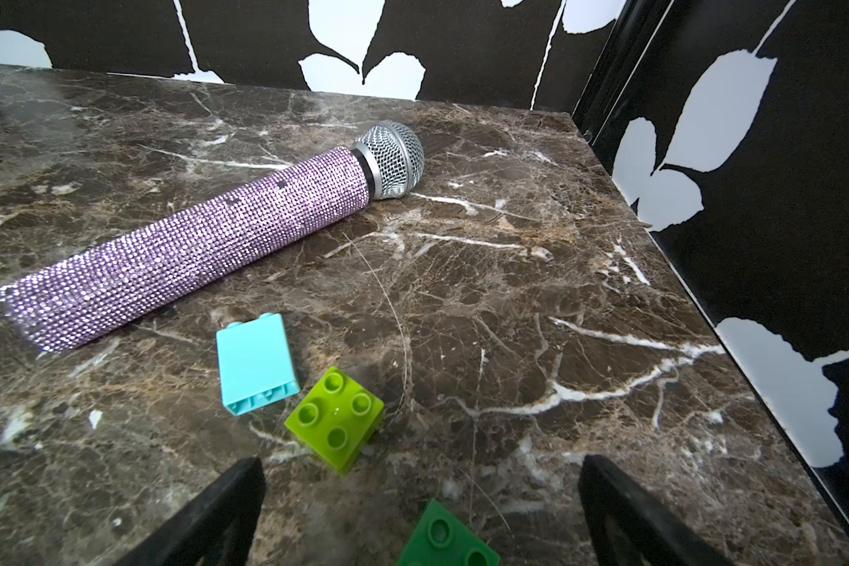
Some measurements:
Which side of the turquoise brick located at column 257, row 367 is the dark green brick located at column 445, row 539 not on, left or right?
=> left
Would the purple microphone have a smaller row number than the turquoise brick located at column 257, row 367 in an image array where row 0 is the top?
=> yes
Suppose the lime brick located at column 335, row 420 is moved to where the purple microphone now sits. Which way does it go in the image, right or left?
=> left
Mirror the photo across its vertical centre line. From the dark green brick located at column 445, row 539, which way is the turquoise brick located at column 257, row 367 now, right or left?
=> right
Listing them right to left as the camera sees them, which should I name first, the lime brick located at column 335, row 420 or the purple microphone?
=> the lime brick
